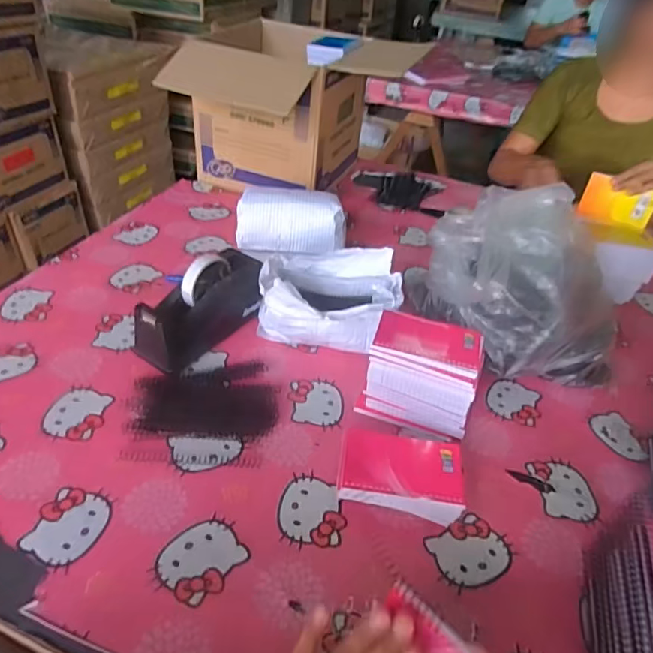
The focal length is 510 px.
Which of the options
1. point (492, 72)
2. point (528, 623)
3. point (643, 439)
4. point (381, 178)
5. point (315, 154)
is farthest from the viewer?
point (492, 72)

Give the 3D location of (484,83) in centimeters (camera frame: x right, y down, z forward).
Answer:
(70.9, -109.0, 228.0)

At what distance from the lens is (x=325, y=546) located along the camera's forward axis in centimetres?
54.0

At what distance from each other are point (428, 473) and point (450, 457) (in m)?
0.036

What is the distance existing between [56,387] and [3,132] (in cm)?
168.2

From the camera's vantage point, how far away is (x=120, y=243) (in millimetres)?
975

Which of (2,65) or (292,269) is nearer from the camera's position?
(292,269)

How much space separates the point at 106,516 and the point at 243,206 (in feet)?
1.899

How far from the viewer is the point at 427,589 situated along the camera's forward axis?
51.0 cm

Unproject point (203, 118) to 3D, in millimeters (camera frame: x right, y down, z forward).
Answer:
(-269, -452, 1107)

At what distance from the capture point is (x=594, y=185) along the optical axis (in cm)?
107.1

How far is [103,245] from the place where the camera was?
37.64 inches

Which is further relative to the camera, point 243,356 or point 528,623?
point 243,356

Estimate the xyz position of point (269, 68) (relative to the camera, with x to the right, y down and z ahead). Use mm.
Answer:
(-123, -552, 1088)

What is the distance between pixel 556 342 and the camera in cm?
70.9

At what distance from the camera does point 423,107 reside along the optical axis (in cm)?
217.7

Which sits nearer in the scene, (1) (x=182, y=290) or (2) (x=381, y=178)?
(1) (x=182, y=290)

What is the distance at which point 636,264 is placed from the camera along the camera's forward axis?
0.911m

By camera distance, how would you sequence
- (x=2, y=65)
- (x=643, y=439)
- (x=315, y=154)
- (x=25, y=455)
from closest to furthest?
(x=25, y=455) → (x=643, y=439) → (x=315, y=154) → (x=2, y=65)

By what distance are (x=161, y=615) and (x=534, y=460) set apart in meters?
0.467

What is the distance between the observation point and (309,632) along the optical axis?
15.13 inches

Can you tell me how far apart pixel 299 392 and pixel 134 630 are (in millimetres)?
337

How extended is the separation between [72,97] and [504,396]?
7.399ft
